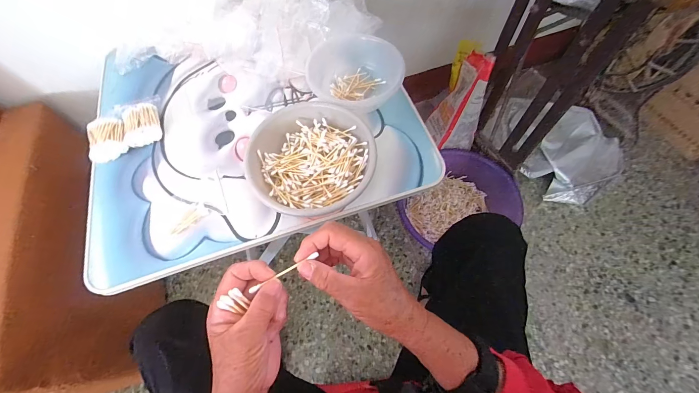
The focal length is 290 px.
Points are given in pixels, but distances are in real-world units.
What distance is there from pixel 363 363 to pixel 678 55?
1170 millimetres

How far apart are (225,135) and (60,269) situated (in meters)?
0.408

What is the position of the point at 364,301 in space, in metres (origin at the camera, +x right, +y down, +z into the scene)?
(0.013, 0.088, 0.246)

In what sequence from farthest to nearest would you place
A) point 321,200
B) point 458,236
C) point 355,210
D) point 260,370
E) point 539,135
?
point 539,135, point 458,236, point 355,210, point 321,200, point 260,370

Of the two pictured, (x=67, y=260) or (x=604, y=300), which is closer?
(x=67, y=260)

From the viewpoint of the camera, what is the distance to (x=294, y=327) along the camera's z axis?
87.0cm

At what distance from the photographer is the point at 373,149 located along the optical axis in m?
0.434

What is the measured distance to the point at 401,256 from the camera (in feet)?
3.111

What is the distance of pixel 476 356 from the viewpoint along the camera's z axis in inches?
10.56

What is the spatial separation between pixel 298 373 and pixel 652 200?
4.018 feet

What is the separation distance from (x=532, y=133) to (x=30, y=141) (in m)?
1.175

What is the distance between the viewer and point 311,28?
0.601 m

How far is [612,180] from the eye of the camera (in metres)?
0.989

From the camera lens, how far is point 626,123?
3.319ft

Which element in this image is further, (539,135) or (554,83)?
(539,135)

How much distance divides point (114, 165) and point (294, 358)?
648 millimetres

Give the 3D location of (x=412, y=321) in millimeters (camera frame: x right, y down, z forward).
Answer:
(55, 109, 257)

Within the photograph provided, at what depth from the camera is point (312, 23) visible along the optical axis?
23.71 inches

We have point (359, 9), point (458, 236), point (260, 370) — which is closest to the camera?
point (260, 370)

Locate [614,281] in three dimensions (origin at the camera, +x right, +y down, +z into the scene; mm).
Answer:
(785, 252, 872)

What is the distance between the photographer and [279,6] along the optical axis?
2.044 feet

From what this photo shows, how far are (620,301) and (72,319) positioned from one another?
4.424 ft
